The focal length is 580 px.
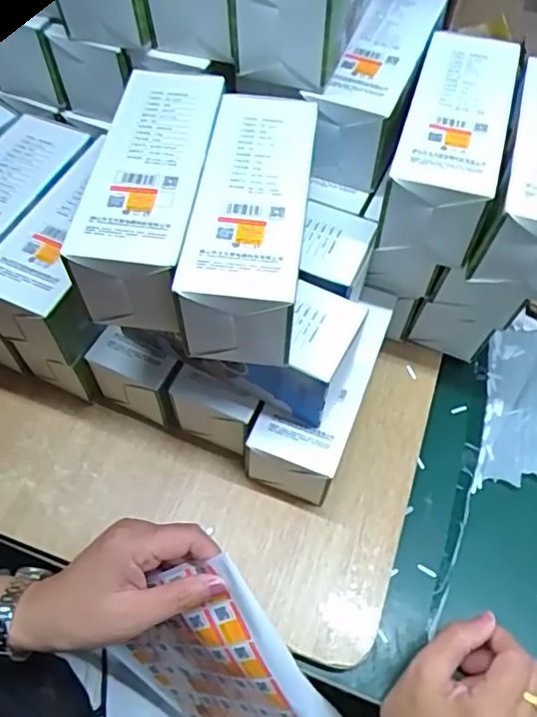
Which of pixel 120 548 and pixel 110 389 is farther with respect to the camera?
pixel 110 389

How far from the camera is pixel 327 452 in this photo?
0.425 metres

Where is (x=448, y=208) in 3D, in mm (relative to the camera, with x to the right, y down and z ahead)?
(118, -98, 377)

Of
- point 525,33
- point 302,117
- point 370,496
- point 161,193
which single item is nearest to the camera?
point 161,193

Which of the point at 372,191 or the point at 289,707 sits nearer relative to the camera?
the point at 289,707

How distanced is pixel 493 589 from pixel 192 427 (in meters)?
0.276

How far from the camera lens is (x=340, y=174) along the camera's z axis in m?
0.453

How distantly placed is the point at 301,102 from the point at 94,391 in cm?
28.9

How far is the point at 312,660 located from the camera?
1.381 feet

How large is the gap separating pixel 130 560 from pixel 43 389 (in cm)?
21.0

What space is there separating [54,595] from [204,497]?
5.30 inches

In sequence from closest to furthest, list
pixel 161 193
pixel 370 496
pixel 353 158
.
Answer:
pixel 161 193 → pixel 353 158 → pixel 370 496

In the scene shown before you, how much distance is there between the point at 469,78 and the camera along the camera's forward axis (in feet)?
1.422

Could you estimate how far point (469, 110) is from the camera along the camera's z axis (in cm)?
41.5

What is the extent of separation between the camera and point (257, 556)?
0.450 metres

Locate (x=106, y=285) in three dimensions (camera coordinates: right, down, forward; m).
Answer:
(-0.097, -0.044, 0.343)

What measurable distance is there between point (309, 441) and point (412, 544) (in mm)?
136

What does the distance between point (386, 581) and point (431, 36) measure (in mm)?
435

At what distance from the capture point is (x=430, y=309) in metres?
0.509

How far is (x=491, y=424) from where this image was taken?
1.756 feet

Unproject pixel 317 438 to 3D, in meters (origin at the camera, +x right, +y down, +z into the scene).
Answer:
(0.037, 0.060, 0.429)

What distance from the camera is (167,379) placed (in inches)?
17.69

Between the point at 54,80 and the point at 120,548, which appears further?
the point at 54,80
